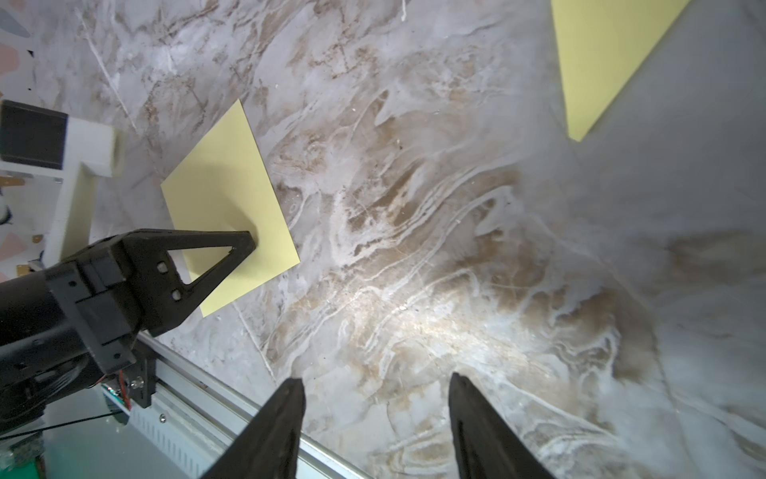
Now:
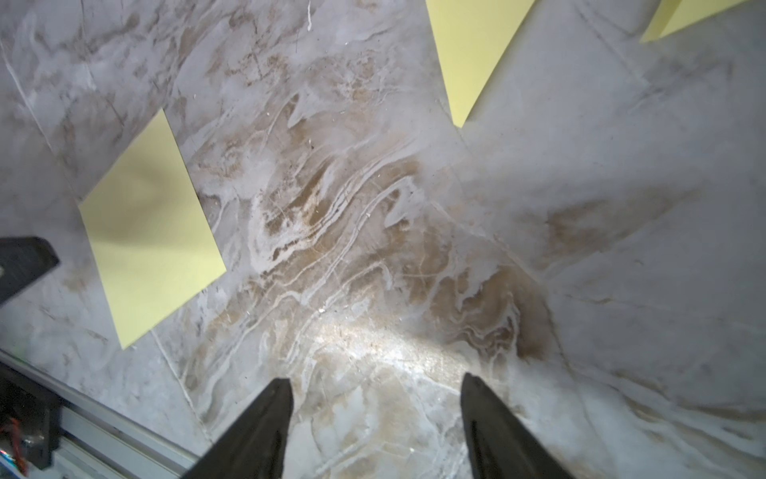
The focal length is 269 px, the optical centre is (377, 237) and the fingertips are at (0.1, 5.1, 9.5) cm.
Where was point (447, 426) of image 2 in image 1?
[526, 429]
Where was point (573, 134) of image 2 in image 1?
[715, 156]
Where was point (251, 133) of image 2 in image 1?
[335, 129]
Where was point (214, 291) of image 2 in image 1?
[294, 277]
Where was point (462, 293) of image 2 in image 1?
[556, 310]
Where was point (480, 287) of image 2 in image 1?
[578, 306]
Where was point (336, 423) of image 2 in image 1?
[411, 409]
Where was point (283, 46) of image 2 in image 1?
[372, 38]
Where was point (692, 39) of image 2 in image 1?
out of view
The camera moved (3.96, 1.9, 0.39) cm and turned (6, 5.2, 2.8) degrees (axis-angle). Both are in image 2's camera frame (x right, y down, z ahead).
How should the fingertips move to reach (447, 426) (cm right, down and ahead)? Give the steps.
In image 1: (526, 429)
Lens distortion: small
With the camera's turn undone = (526, 429) rotated by (-6, -5.2, -2.8) degrees = (516, 457)
Disparity in x = 516 - 447 = 69 px
Pixels from centre = 516 - 377 = 139 px
Depth = (focal length * move right - pixels from centre * move ahead) / disparity = (269 * 3.96 - 139 * 0.39) / 69 = (1065.24 - 54.21) / 69 = 1011.03 / 69 = 14.7 cm
Right of the camera ≈ 3.8 cm
Down from the camera ≈ 9.6 cm
From the fingertips = (right, down, depth) - fingertips = (3.8, 9.6, 14.7) - (0.1, 5.1, 9.5) = (3.7, 4.5, 5.2) cm
Would the fingertips close on that exact spot? no
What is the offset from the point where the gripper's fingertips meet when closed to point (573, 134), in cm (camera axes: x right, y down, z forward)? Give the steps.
In image 1: (715, 156)
Lens distortion: small
With the camera's turn undone = (715, 156) rotated by (-6, -5.2, -2.8) degrees = (648, 178)
Disparity in x = 648 - 573 = 75 px
Pixels from centre = 648 - 377 = 271 px
Depth = (focal length * move right - pixels from centre * move ahead) / disparity = (269 * 3.96 - 271 * 0.39) / 75 = (1065.24 - 105.69) / 75 = 959.55 / 75 = 12.8 cm
Right of the camera ≈ 9.3 cm
Down from the camera ≈ -4.6 cm
From the fingertips = (right, down, depth) - fingertips = (9.3, -4.6, 12.8) - (0.1, 5.1, 9.5) = (9.2, -9.7, 3.3) cm
Would the fingertips close on that exact spot? no
